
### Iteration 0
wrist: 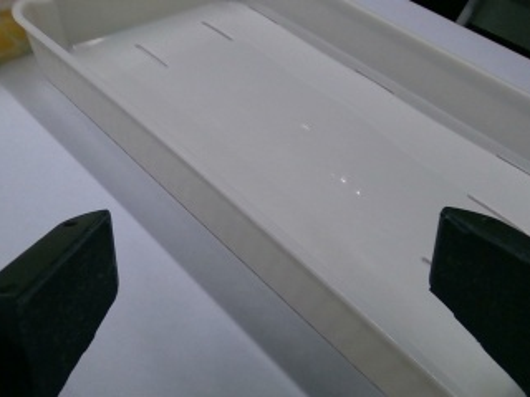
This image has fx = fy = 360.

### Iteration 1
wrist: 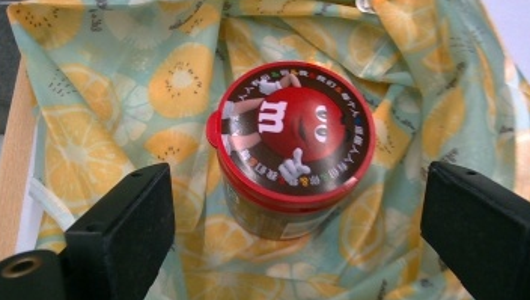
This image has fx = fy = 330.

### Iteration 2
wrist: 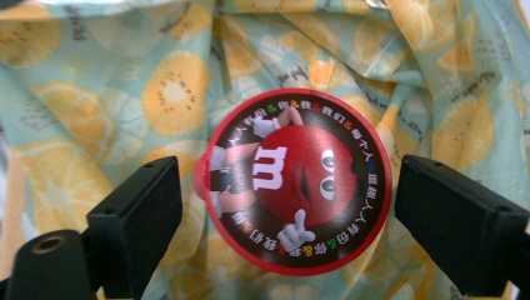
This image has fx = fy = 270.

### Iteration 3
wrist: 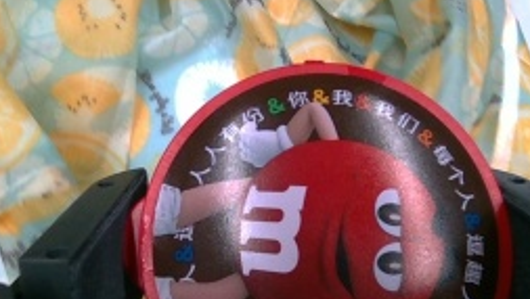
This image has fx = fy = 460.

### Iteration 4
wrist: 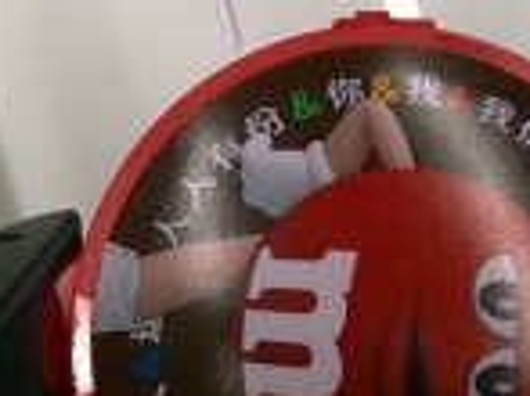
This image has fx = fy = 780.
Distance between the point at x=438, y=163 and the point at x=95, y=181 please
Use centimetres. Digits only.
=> 10.6
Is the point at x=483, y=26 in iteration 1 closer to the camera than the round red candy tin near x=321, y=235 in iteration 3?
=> nope
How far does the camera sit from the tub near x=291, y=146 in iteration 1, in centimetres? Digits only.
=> 12.3
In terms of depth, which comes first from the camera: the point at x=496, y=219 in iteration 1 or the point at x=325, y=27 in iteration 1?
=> point at x=496, y=219 in iteration 1
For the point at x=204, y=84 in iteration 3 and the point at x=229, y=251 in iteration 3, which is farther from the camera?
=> point at x=204, y=84 in iteration 3
